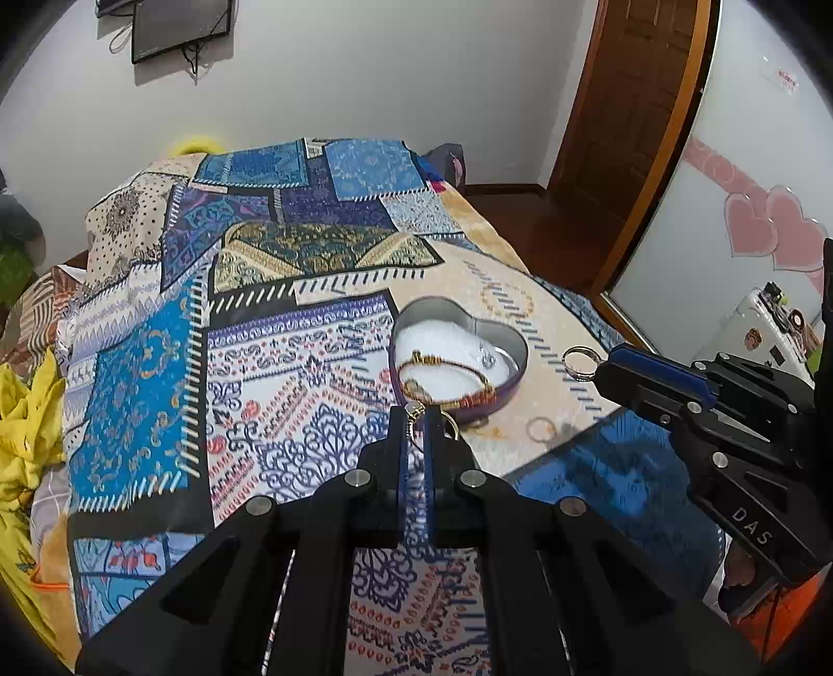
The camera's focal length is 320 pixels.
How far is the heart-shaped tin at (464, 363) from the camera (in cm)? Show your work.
Real size ≈ 9.6 cm
Edge pixels: (391, 337), (519, 384)
Size in the image = √((519 − 391)² + (384 − 337)²) = 136 px
Depth = focal length × real size / size in the image = 320 × 9.6 / 136 = 22.6 cm
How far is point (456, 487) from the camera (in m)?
0.08
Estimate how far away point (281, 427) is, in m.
0.20
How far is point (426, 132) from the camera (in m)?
1.37
